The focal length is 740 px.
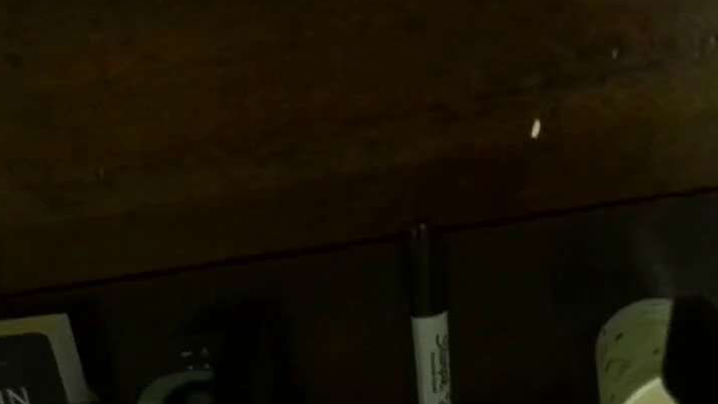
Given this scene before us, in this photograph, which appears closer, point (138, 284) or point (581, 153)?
point (581, 153)

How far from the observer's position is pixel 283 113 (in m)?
0.404

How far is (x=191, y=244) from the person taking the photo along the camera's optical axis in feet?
1.398

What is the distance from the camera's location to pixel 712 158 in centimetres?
36.8

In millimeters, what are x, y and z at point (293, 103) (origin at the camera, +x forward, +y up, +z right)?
(403, 53, -36)

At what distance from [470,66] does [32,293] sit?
0.976ft

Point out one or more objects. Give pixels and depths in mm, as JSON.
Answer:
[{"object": "marker", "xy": [432, 364], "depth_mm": 395}, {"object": "cup", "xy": [632, 364], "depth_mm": 313}]

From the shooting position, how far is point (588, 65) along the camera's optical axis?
37.3 cm

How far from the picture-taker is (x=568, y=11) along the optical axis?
370mm

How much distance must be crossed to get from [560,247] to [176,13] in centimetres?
24.2

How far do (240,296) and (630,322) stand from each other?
0.210 metres

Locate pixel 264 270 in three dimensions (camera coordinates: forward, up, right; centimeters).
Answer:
(42.0, -3.9, -5.4)

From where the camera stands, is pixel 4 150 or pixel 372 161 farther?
pixel 4 150

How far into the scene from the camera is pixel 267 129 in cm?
40.8

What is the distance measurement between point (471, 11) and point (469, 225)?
10.9 centimetres

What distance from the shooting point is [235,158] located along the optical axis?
414mm

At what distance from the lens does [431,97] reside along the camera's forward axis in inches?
15.31
